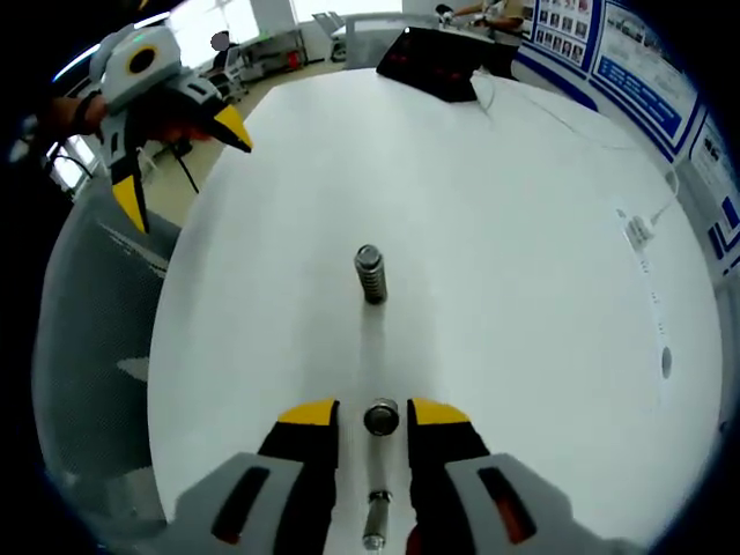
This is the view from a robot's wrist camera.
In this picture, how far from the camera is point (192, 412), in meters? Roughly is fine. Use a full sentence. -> The camera is separated from point (192, 412) by 0.14 m.
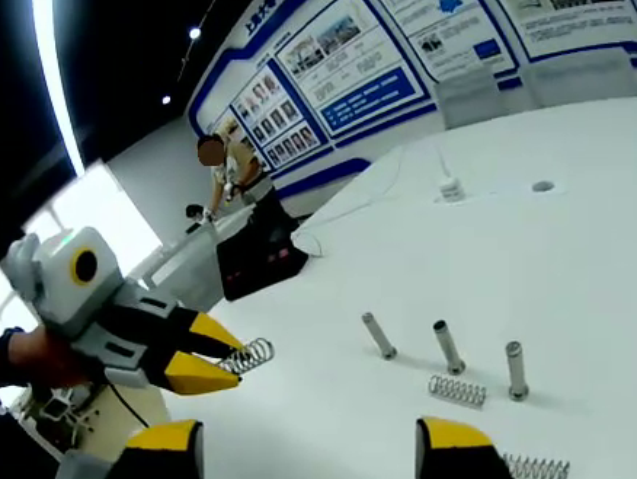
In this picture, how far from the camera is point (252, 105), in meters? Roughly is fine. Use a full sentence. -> The camera is separated from point (252, 105) by 3.32 m.
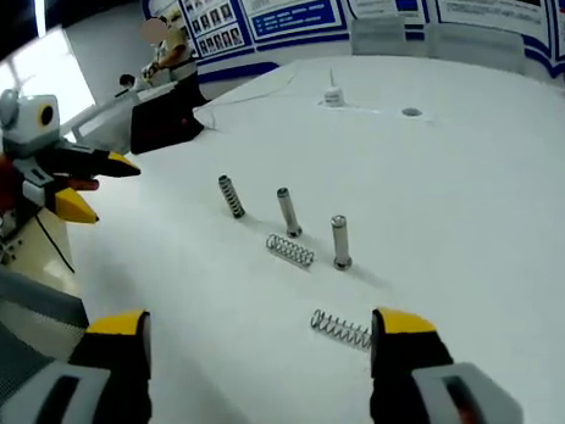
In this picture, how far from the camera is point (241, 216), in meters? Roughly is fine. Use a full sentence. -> The camera is separated from point (241, 216) by 0.32 m.
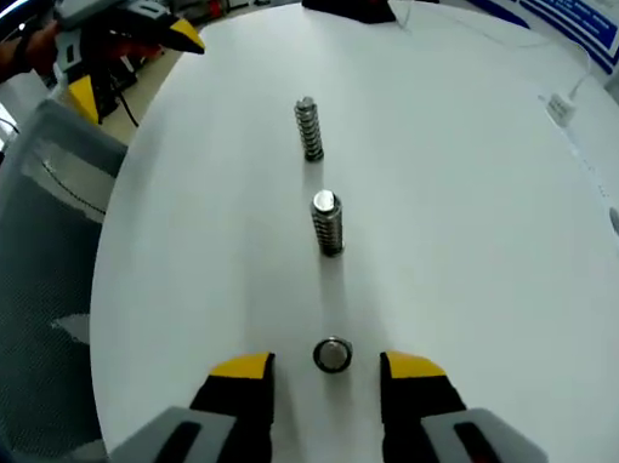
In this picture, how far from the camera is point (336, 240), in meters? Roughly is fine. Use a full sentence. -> The camera is separated from point (336, 240) by 0.15 m.
